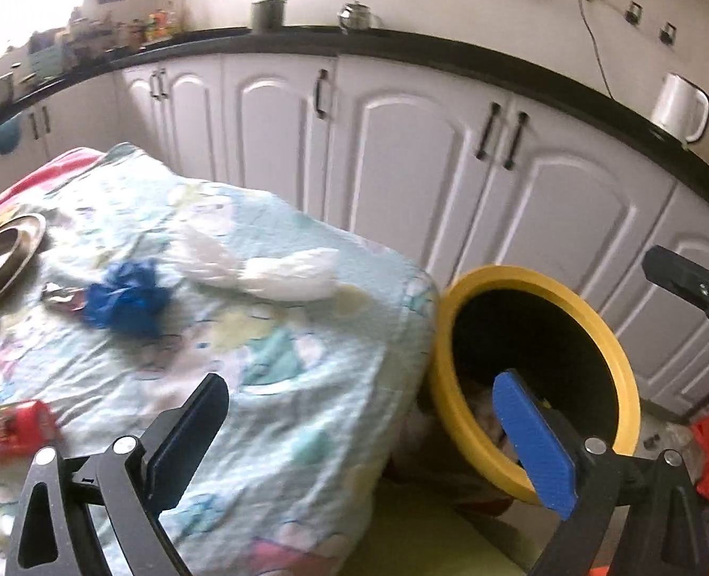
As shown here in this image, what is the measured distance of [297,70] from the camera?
0.668 metres

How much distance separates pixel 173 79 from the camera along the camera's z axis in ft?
2.798

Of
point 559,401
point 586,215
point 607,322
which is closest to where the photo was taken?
point 559,401

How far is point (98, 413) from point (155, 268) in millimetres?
121

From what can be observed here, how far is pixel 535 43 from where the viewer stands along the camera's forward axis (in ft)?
2.400

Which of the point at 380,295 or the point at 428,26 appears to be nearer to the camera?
the point at 380,295

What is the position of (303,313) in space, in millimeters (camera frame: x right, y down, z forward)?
(-36, 18, 232)

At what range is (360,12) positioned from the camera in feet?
2.763

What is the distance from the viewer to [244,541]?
0.115m

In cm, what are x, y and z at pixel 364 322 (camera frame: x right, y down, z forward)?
(0.7, 2.4, 23.0)

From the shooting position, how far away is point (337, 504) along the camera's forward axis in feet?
0.468

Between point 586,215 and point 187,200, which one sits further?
point 586,215

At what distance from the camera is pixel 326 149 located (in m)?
0.780

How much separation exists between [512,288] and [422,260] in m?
0.491

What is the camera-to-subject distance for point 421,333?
23.6 cm

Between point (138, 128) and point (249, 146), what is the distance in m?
0.759

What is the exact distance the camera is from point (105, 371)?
16.9cm

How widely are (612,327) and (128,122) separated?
6.618 feet

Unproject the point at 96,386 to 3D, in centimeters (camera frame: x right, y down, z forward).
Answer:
(-17.3, 6.6, 16.0)

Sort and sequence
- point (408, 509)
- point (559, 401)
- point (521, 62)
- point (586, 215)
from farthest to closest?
point (521, 62) → point (586, 215) → point (559, 401) → point (408, 509)

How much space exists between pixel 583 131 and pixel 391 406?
2.026ft

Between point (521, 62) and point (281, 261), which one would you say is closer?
point (281, 261)

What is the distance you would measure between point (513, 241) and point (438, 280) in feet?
0.797
